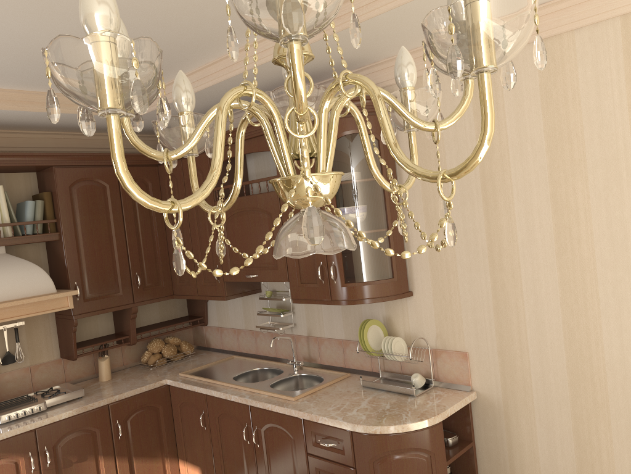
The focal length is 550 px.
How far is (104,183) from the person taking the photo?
355cm

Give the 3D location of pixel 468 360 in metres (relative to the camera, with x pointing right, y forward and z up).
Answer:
(0.74, 2.64, -0.60)

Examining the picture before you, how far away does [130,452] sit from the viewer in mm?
3274

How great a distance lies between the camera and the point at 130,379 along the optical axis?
3573 mm

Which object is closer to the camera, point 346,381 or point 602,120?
point 602,120

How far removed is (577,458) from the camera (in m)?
2.33

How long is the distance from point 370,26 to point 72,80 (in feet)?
6.49

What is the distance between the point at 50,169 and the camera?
337cm

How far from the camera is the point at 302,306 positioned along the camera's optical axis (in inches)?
134

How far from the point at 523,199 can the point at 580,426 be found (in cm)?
99

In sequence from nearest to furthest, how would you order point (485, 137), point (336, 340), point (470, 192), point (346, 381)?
point (485, 137) < point (470, 192) < point (346, 381) < point (336, 340)

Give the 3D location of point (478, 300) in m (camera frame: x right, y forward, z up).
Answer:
(0.77, 2.58, -0.30)

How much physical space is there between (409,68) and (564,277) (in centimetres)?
180

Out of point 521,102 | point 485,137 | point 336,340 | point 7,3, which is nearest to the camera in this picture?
point 485,137

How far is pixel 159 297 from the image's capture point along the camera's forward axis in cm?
380

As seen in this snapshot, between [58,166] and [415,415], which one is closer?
[415,415]

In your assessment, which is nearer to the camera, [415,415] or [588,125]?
[588,125]

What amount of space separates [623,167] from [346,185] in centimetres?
121

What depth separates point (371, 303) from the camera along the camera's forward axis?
275cm

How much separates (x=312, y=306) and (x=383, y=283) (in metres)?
0.74

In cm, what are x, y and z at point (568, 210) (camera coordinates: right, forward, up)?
(104, 225, 11)

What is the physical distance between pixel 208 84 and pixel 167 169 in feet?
7.88

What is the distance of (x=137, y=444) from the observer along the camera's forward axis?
3302 mm
